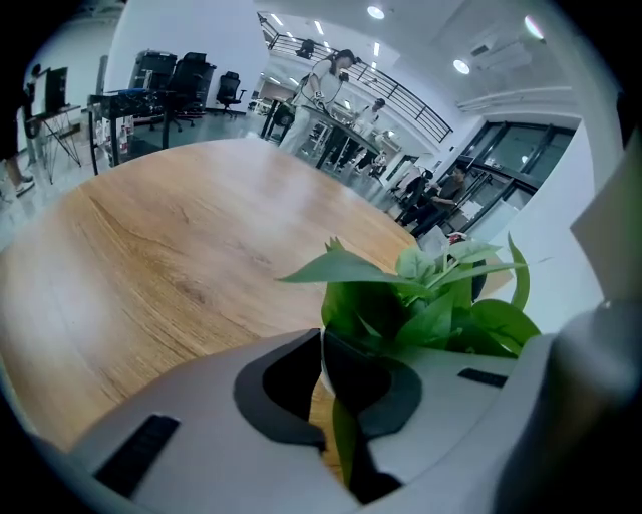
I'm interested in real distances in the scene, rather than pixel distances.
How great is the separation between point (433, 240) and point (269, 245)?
3.215 m

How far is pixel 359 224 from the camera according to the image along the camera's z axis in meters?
0.501

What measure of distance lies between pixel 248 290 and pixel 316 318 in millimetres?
103

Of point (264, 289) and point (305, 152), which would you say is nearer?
point (264, 289)

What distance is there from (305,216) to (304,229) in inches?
2.08

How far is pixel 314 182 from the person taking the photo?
552mm

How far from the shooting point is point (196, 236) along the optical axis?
0.194 meters

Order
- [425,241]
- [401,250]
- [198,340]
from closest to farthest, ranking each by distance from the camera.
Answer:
[198,340], [401,250], [425,241]

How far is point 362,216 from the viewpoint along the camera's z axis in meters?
0.571

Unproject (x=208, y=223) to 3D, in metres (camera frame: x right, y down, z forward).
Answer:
(-0.190, -0.056, 0.219)

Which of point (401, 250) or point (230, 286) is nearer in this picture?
point (230, 286)

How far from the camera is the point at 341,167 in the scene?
3352 mm

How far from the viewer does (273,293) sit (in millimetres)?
205

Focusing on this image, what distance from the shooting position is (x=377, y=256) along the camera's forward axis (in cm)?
42.3

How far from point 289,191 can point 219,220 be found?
235 millimetres

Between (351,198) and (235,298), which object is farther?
(351,198)

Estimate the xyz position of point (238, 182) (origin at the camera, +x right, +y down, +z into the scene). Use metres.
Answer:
(-0.203, -0.184, 0.325)

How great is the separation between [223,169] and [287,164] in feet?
0.951

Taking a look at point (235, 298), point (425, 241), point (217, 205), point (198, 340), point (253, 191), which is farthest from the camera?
point (425, 241)

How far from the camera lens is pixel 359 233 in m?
0.458

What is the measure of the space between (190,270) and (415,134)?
6816 mm

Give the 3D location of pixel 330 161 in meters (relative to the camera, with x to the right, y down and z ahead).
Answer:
(0.233, -2.297, 3.286)

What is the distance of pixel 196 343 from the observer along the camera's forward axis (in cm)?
12.1
